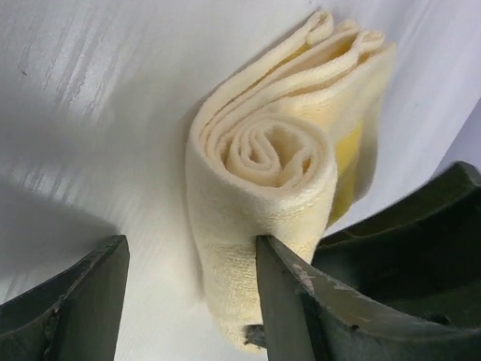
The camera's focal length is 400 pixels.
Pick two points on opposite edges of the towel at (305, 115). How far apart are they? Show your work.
Real span ≈ 12.9 cm
Edge pixels: (203, 269), (363, 30)
Span in pixels = √((363 − 203)² + (269 − 30)²) = 288 px
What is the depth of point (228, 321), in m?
0.193
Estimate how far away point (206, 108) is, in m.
0.142
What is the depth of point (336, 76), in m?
0.171
